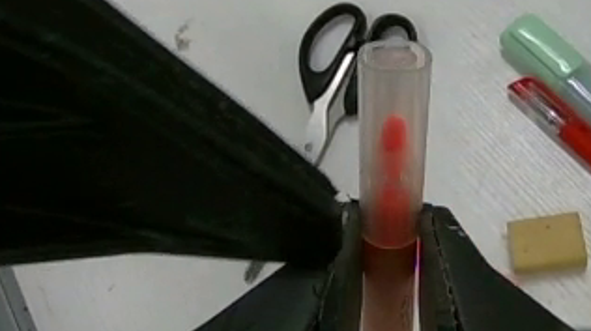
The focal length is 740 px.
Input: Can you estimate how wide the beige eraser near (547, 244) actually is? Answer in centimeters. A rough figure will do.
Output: 2 cm, roughly.
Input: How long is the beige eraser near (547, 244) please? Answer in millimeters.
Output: Roughly 33 mm at its longest.
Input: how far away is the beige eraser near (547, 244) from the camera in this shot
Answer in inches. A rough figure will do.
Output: Roughly 13 in from the viewpoint.
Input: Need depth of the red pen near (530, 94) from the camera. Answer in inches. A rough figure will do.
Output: Its depth is about 14 in.
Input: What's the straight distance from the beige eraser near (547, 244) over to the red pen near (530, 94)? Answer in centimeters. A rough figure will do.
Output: About 8 cm apart.
